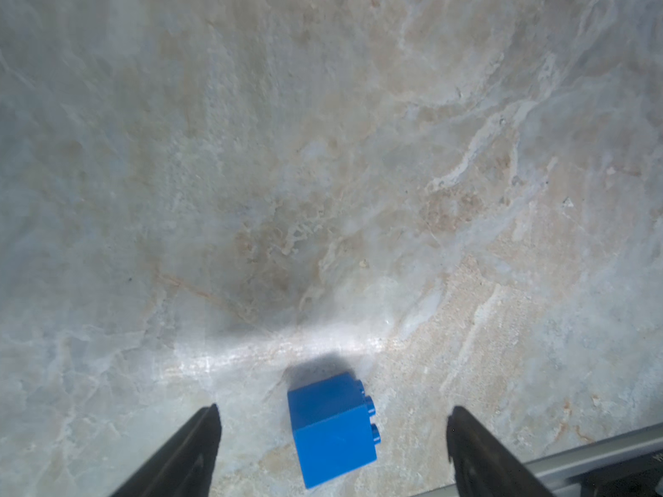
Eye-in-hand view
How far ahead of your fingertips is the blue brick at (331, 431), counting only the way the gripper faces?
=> 2.8cm
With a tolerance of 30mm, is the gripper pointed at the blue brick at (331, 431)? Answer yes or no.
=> no
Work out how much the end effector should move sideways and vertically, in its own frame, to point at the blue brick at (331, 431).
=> right by 0.1cm / down by 4.5cm
